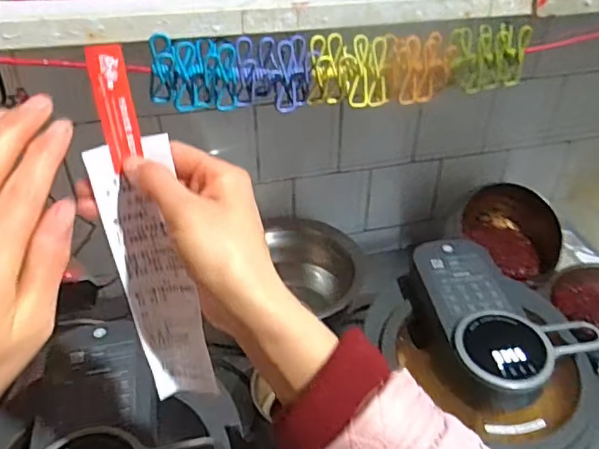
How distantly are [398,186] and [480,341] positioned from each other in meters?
0.49

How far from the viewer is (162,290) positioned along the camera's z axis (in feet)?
1.22

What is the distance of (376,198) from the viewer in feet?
3.58

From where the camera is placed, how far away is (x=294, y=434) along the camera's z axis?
0.30 m

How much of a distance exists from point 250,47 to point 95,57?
0.13 metres

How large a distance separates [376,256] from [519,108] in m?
0.43

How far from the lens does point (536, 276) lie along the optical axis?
3.232 ft

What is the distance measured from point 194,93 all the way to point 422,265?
48.4 centimetres

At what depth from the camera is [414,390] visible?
321 millimetres

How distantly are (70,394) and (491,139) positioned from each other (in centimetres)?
87.7

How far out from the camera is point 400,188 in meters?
1.10

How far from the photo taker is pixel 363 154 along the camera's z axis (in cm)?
102.0

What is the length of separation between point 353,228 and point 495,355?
512 millimetres

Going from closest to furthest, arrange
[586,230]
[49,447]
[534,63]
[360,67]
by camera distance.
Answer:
[360,67], [49,447], [534,63], [586,230]

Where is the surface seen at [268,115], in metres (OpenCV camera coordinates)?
(-0.052, -0.184, 0.904)

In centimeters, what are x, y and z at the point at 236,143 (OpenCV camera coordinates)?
(-10.7, -13.9, 92.2)

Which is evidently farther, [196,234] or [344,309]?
[344,309]

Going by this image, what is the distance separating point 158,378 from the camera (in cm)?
38.3

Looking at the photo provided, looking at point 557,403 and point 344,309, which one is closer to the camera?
point 557,403

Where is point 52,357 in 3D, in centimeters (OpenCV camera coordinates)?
(-29.3, 15.8, 64.7)

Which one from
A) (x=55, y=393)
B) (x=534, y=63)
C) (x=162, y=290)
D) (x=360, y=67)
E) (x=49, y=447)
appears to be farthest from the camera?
(x=534, y=63)

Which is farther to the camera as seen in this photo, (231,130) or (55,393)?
(231,130)

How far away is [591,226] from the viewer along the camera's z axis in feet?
3.81
